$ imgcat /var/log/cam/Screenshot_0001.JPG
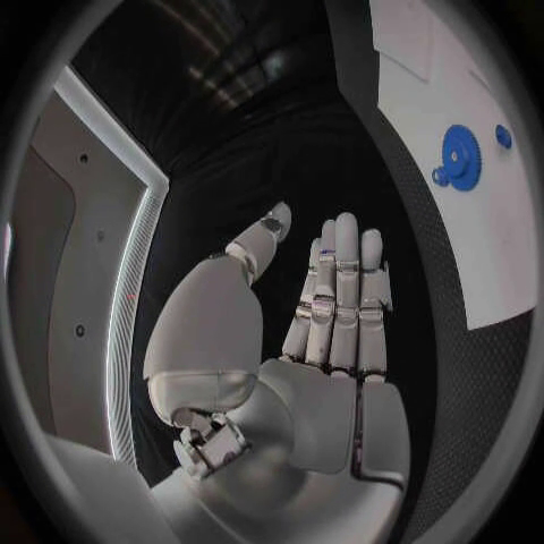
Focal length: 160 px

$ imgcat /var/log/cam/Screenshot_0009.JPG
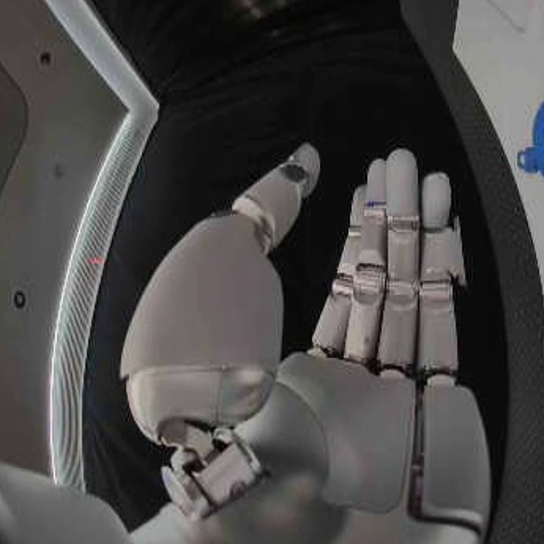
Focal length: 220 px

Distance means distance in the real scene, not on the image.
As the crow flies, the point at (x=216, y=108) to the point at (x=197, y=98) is 271 millimeters.
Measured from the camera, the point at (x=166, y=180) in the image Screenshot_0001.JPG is 1355 millimeters away.
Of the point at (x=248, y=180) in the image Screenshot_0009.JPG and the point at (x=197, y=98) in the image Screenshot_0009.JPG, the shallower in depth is the point at (x=248, y=180) in the image Screenshot_0009.JPG.
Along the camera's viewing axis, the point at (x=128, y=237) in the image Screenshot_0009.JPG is 1189 millimeters out.
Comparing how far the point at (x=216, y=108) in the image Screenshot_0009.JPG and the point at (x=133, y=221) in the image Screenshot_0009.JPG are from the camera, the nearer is the point at (x=216, y=108) in the image Screenshot_0009.JPG.
